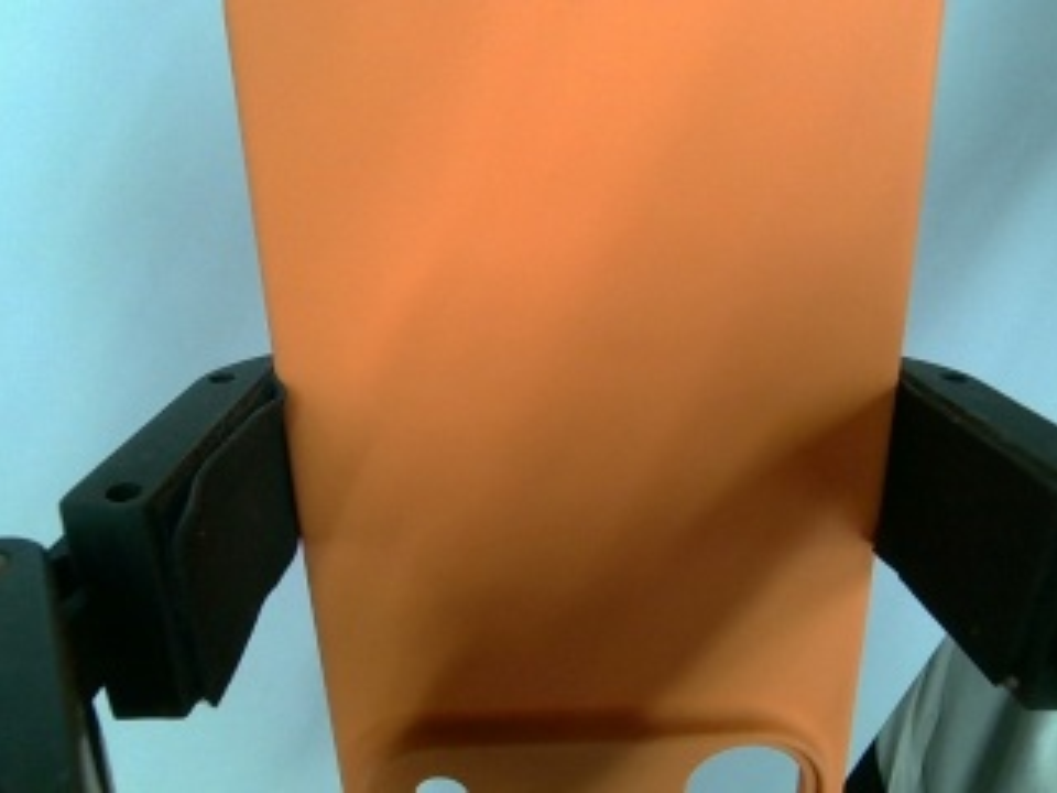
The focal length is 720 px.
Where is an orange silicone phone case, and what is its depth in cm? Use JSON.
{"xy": [586, 189], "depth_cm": 7.4}
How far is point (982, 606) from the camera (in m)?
0.073
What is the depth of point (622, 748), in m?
0.094
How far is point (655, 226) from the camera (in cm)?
7.6
